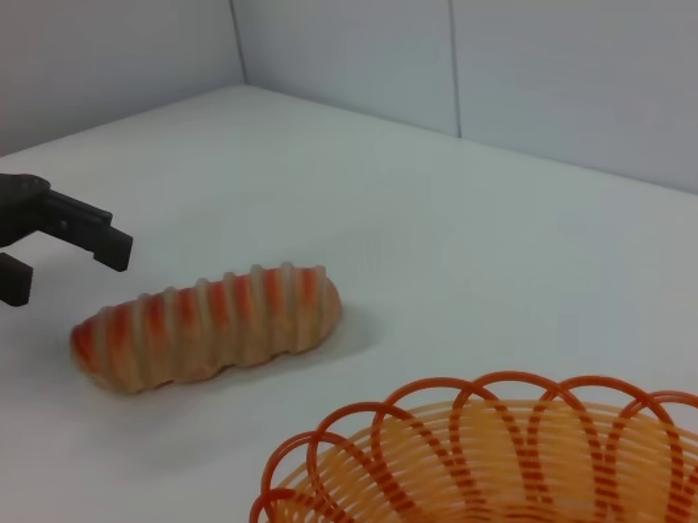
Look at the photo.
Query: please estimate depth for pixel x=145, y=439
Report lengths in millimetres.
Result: 400 mm
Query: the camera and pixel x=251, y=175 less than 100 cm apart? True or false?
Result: True
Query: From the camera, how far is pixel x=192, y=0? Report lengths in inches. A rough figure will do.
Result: 38 in
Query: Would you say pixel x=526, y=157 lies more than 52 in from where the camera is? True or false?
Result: False
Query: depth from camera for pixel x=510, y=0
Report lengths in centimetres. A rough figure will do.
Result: 61 cm
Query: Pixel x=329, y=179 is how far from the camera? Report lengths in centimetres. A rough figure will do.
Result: 68 cm
